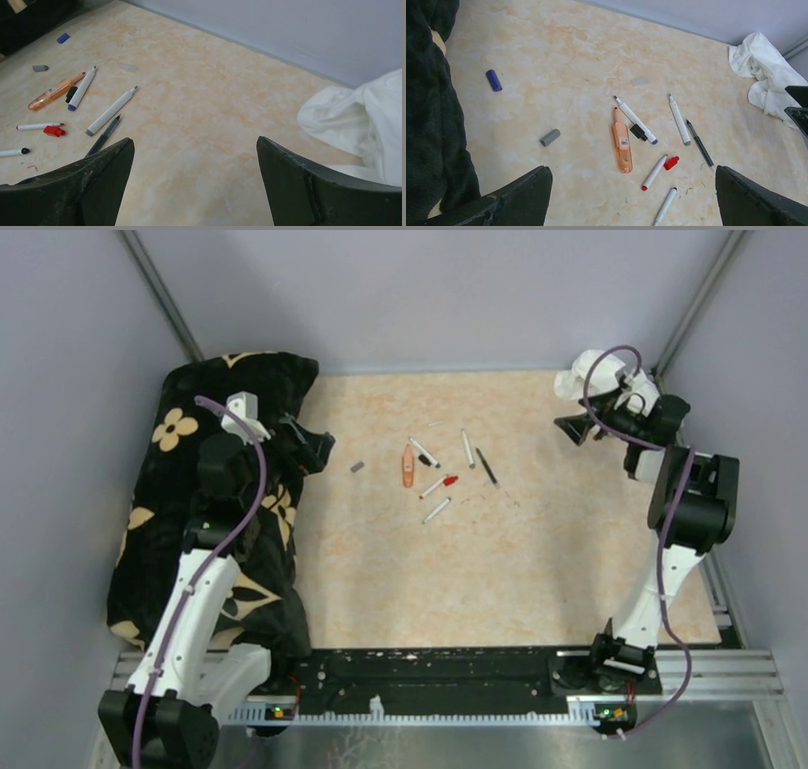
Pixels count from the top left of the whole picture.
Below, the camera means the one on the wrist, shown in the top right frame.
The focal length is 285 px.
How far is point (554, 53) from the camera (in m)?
0.478
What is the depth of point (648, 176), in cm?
48.2
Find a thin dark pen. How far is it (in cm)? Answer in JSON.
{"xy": [699, 144], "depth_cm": 56.5}
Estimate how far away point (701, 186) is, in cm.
53.3
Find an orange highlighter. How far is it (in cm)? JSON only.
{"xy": [621, 148], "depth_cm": 46.1}
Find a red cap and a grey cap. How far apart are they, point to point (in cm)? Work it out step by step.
Red cap: pixel (671, 163), depth ≈ 50.4 cm
Grey cap: pixel (550, 137), depth ≈ 41.1 cm
Difference in the image plane ≈ 19.3 cm
Depth difference = 50.4 - 41.1 = 9.3 cm
Total distance = sqrt(difference in the image plane^2 + depth difference^2) = sqrt(19.3^2 + 9.3^2) = 21.4 cm
